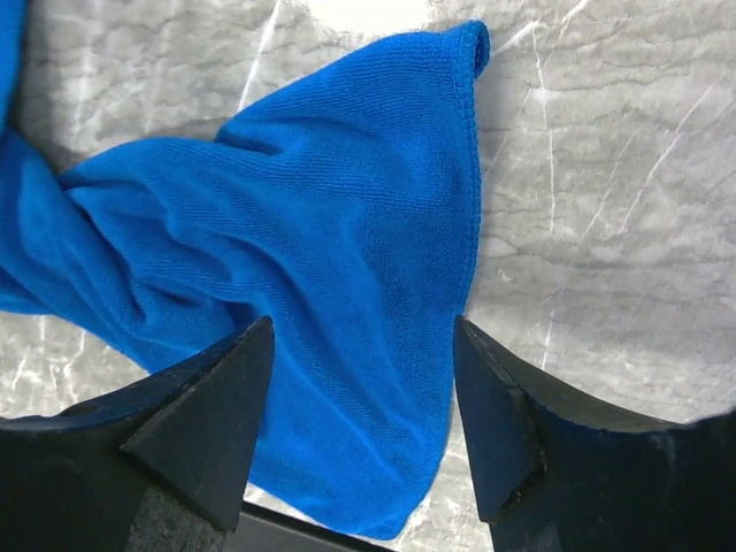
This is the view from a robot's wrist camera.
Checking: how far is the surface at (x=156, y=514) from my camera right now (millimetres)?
~73 mm
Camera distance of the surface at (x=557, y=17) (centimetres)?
~14.0 cm
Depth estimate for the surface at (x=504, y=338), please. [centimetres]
~18.6 cm
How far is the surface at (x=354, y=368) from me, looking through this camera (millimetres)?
~209 mm
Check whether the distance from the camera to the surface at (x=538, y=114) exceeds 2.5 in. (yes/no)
yes
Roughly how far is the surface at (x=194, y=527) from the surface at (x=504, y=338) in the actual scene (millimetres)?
~134 mm
